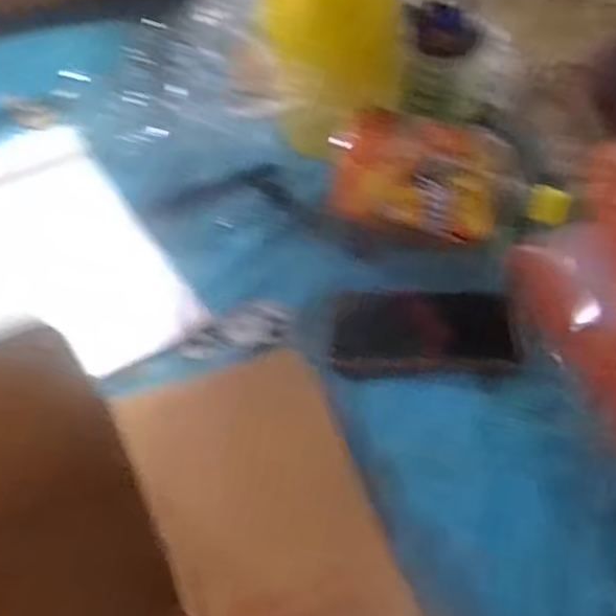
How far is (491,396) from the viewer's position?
55.3cm

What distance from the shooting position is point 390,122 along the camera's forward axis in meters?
0.58

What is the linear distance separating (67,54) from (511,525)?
67.8 cm

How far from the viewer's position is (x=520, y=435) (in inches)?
21.05

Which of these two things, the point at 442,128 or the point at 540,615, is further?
the point at 442,128

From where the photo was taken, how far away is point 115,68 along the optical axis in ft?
2.62

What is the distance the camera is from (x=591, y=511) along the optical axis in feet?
1.63

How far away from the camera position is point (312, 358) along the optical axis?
22.79 inches

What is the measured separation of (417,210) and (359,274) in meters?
0.08

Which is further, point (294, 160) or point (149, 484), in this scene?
point (294, 160)

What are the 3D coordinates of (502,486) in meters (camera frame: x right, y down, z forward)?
(0.144, 0.132, 0.519)

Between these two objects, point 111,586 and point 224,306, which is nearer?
point 111,586

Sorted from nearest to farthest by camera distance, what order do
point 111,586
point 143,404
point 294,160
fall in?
1. point 111,586
2. point 143,404
3. point 294,160

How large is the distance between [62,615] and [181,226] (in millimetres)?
338

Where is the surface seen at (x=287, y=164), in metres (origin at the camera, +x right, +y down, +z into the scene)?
(-0.021, -0.146, 0.716)

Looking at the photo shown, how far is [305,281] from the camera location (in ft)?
2.06

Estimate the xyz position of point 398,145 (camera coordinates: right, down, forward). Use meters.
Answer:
(0.076, -0.135, 0.583)

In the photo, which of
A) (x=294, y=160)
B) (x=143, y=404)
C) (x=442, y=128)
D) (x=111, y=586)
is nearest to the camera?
(x=111, y=586)

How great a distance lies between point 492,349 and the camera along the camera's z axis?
56.2 cm

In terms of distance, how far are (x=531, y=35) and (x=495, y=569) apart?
0.59 m

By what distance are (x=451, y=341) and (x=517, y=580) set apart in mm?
183

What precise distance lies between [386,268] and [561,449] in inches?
8.96

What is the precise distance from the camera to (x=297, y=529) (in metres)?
0.49
